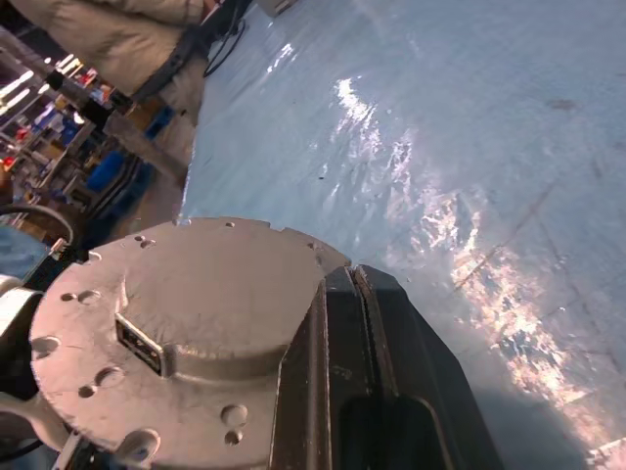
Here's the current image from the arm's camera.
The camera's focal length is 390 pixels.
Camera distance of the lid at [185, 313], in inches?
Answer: Its depth is about 3.9 inches.
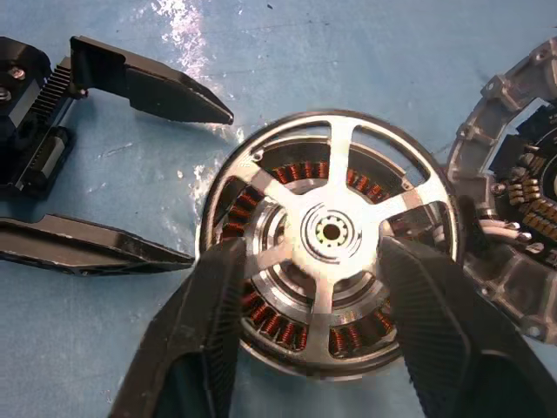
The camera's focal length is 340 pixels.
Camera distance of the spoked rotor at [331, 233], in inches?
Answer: Its depth is about 4.3 inches.
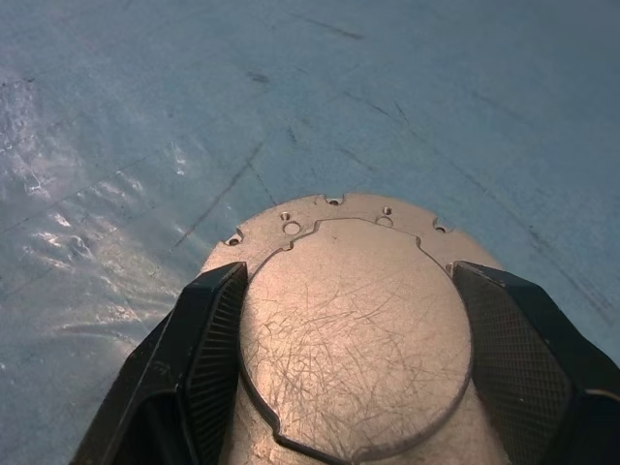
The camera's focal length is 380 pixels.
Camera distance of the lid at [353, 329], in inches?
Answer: Its depth is about 3.4 inches.
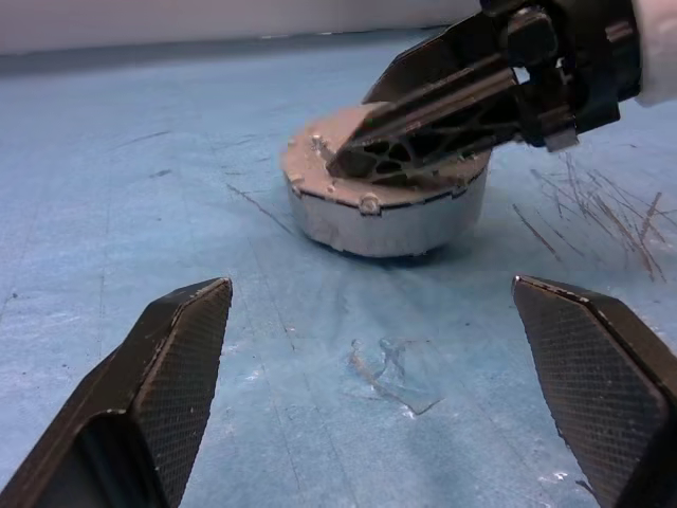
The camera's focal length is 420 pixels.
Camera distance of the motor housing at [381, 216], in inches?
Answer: Its depth is about 6.4 inches.
